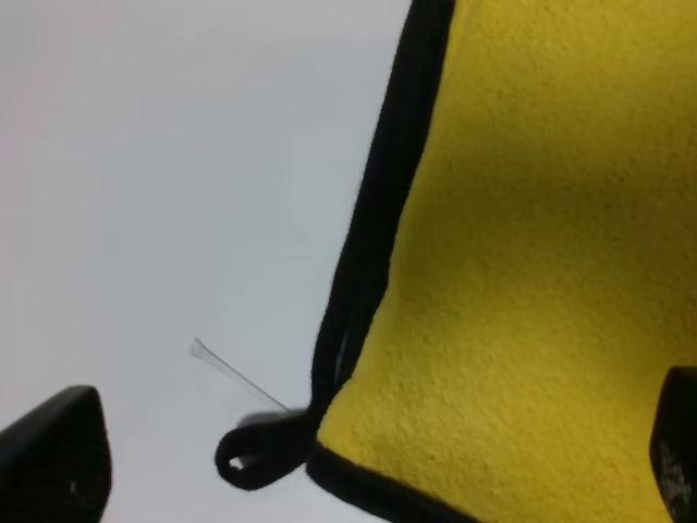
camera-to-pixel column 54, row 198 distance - 0.262 meters
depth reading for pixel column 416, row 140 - 0.188 meters
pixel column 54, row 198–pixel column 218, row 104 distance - 0.084 meters
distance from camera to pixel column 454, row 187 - 0.177 meters
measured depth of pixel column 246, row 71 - 0.221 meters
